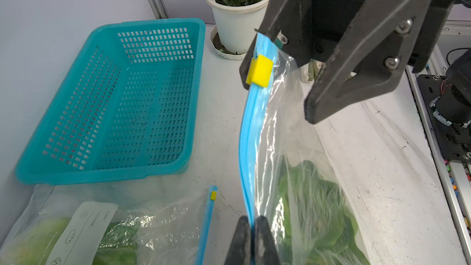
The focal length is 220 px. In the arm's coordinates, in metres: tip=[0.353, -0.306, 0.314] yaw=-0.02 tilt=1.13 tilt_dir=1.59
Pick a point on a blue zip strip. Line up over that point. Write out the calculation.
Blue zip strip: at (213, 188)
Going straight down, the gripper lands at: (256, 229)
Offset right in the picture ≈ -0.097 m
Offset up in the picture ≈ 0.110 m
Picture right, in the arm's axes = (cos(yaw), sin(yaw)) = (cos(-0.02), sin(-0.02)) = (1.000, -0.020)
Picture up, in the arm's axes = (-sin(yaw), cos(yaw)) = (0.020, 1.000)
Move = offset right × picture right + offset up × picture up = -0.097 × (1.000, -0.020) + 0.110 × (0.020, 1.000) = (-0.095, 0.112) m
New position = tip + move = (0.353, -0.306) + (-0.095, 0.112) = (0.258, -0.194) m
Length of the move = √((-0.095)² + 0.112²) = 0.147 m
Lined up already (within 0.02 m)? 0.147 ≥ 0.02, so no
